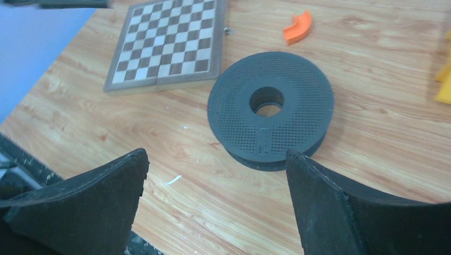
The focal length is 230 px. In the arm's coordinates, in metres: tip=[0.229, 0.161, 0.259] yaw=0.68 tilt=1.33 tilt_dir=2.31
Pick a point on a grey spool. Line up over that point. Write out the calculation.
Grey spool: at (273, 78)
Where the gripper would land: (258, 202)
Error right in the image ~ 0.044 m
Error up in the image ~ 0.187 m
Image right, in the arm's axes = (cos(yaw), sin(yaw)) = (cos(0.68), sin(0.68)) = (0.778, 0.629)
Image up, in the arm's axes = (-sin(yaw), cos(yaw)) = (-0.629, 0.778)
Move = error right * image right + error up * image up = 0.044 * (0.778, 0.629) + 0.187 * (-0.629, 0.778) = (-0.083, 0.173) m
Target = tip + move = (0.229, 0.161) + (-0.083, 0.173) = (0.146, 0.334) m
Length of the move = sqrt((-0.083)**2 + 0.173**2) = 0.192 m
Lined up already (within 0.02 m)? 0.192 >= 0.02, so no
